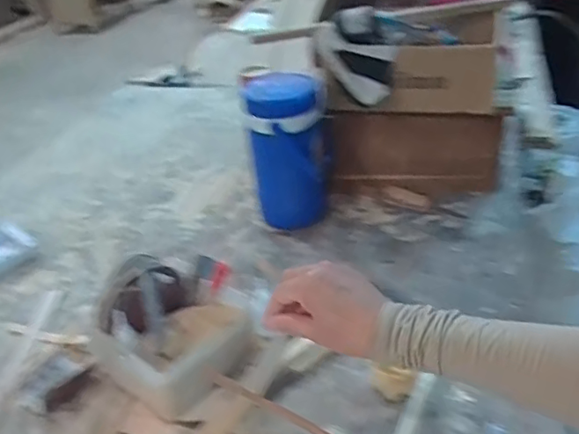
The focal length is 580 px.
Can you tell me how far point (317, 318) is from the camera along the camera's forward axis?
1.593 feet

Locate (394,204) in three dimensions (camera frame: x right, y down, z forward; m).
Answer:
(0.182, -0.022, 0.998)

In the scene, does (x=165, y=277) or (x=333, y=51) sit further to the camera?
(x=333, y=51)

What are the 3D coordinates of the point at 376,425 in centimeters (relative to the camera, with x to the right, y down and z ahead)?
(9.6, 23.2, 64.1)

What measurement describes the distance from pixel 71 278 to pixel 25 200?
0.290 meters

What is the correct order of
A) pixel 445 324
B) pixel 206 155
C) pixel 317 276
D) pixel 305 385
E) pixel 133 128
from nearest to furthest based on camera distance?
pixel 445 324, pixel 317 276, pixel 305 385, pixel 206 155, pixel 133 128

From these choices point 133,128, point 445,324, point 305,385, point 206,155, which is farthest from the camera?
point 133,128

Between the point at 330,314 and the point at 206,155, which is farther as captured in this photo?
the point at 206,155

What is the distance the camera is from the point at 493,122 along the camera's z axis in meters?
0.912

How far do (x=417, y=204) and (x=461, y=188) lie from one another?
0.282ft

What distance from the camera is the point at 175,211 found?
1045mm

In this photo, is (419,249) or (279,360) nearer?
(279,360)

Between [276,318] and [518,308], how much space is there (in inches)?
16.41

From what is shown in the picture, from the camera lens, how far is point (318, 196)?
3.028 feet

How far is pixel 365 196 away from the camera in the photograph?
1.022 m

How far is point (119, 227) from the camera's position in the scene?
1.009 metres

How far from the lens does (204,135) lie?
1.294 meters

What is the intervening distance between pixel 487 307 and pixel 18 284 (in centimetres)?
70.6

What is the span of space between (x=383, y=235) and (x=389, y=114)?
19.4 cm

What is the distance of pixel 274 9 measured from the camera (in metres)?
2.680

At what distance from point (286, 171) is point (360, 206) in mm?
172

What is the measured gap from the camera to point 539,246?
1.462 m

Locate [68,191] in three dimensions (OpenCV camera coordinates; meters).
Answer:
(-0.430, -0.049, 1.120)
